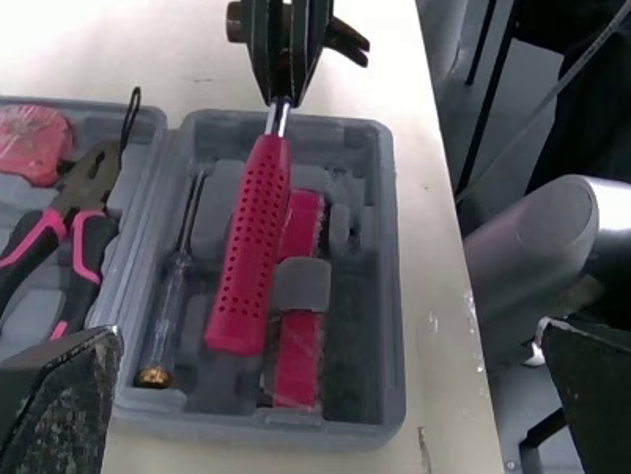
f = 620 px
Say whether the red tape measure seen at (8, 144) is located less than 50 cm from the camera that shot this.
Yes.
checking depth order, the thin metal screwdriver seen at (175, 260) or the spot at pixel (134, 70) nearer the camera?
The thin metal screwdriver seen at (175, 260).
Okay, the spot at pixel (446, 454) versus the spot at pixel (120, 188): which one's closer to the camera?
The spot at pixel (446, 454).
Which is closer to the camera if you compare the spot at pixel (309, 262) and the spot at pixel (271, 418)?
The spot at pixel (271, 418).
